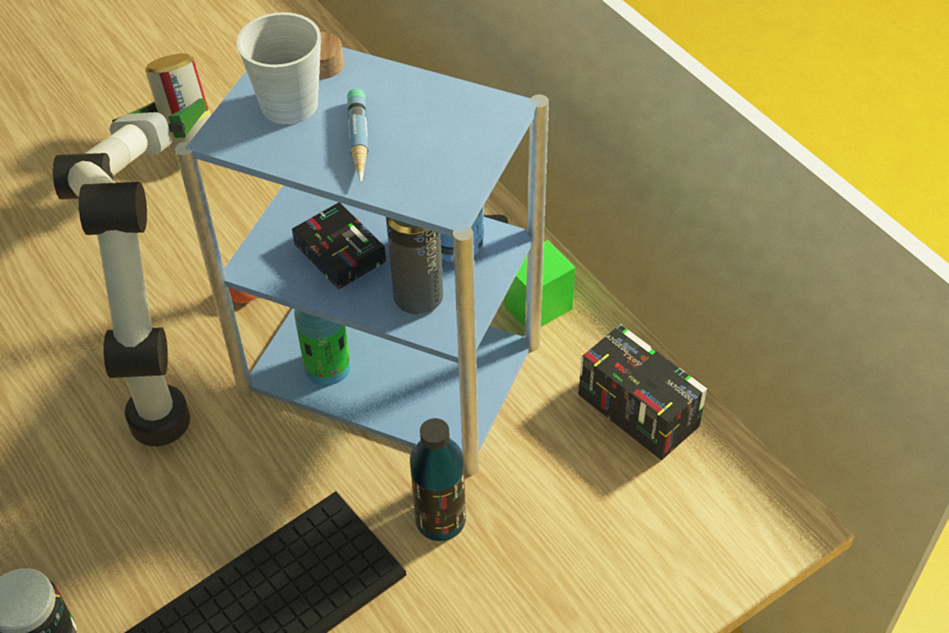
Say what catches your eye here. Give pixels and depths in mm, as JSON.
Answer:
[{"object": "cup", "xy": [285, 82], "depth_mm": 1285}, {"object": "bottle", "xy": [322, 348], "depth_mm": 1561}]

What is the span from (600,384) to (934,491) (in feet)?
1.411

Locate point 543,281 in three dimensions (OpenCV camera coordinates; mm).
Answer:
(83, -42, 1621)

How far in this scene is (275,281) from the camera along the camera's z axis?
1.465m

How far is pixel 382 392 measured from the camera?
5.278 feet

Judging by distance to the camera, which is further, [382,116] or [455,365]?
[455,365]

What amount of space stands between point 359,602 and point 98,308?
1.787 feet

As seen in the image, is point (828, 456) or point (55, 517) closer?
point (55, 517)

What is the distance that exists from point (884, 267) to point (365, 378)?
0.609 metres

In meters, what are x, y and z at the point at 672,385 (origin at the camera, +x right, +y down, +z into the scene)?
(0.223, 0.077, 1.526)

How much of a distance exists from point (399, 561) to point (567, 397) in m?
0.289

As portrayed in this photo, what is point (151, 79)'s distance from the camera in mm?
1781

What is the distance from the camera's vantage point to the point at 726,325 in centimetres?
184.9

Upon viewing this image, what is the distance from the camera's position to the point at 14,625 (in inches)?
52.54

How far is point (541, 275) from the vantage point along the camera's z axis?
1553 millimetres

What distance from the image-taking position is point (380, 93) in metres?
1.364

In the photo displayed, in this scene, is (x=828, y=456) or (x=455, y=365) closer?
(x=455, y=365)

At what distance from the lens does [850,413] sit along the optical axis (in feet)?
5.562
